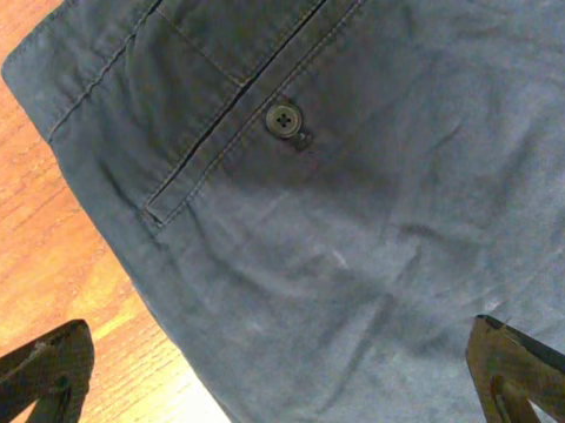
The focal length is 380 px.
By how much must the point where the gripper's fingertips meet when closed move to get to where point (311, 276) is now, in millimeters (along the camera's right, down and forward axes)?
(14, -6, 73)

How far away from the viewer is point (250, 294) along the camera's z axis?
171 millimetres

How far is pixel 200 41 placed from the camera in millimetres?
165

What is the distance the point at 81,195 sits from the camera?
17.6 centimetres

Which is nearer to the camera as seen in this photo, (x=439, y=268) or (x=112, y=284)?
(x=439, y=268)

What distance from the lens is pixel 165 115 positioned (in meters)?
0.168

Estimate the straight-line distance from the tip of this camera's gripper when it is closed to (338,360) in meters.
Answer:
0.083

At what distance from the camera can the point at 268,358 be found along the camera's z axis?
0.559ft

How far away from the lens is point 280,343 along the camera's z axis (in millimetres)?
170

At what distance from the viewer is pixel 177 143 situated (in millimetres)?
169

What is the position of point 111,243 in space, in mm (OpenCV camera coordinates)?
(-80, 15, 178)

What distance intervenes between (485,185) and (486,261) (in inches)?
1.25

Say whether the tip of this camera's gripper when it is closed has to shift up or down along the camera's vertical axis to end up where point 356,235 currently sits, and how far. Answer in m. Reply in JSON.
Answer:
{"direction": "up", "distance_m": 0.024}

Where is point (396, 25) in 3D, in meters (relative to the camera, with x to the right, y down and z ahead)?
(0.047, -0.078, 0.159)

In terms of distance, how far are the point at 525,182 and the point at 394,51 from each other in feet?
0.249

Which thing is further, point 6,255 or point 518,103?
point 6,255

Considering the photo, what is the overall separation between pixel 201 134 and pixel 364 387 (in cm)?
13.2

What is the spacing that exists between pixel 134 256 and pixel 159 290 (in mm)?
20

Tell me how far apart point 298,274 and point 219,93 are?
86mm

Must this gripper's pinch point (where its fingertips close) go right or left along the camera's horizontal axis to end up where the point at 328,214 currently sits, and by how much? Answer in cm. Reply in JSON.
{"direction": "right", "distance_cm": 2.2}

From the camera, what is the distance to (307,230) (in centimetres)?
16.7

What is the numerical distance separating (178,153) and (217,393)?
111mm

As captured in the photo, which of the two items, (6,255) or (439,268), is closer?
(439,268)

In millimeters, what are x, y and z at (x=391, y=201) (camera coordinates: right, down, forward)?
(46, -4, 162)

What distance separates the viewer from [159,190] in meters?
0.172
